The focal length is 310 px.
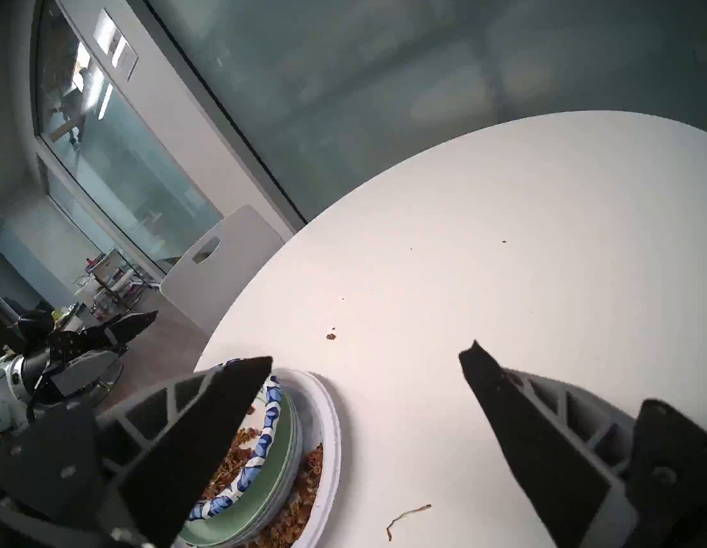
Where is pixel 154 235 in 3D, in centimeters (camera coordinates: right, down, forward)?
(-214.0, -42.4, 322.8)

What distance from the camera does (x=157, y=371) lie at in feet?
8.361

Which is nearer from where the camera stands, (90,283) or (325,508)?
(325,508)

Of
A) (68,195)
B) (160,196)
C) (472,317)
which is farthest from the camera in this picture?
(68,195)

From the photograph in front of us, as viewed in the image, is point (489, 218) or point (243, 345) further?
point (243, 345)

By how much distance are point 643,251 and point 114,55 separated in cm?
174.4

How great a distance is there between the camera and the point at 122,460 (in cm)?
6.2

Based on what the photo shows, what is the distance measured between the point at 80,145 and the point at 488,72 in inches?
137.10

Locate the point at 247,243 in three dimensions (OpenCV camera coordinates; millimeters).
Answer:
(-394, -117, 1156)

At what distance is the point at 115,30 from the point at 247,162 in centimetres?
74.7

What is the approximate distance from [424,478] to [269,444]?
0.137 m

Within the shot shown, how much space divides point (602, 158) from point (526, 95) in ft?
1.261

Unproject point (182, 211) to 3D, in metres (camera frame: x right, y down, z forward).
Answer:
(-1.360, -0.500, 2.408)

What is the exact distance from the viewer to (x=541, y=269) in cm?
31.2

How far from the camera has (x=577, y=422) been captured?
0.065 m

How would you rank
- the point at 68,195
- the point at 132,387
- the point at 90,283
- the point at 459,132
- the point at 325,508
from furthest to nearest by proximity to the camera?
the point at 90,283
the point at 68,195
the point at 132,387
the point at 459,132
the point at 325,508

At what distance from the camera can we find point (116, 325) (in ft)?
1.204

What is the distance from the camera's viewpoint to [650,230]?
26.6 centimetres

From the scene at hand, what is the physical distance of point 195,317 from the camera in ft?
3.338

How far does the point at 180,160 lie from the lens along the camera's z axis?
4.765 feet

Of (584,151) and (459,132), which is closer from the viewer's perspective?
(584,151)

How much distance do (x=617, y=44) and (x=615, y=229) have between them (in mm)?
520

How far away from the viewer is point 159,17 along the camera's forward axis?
3.039ft
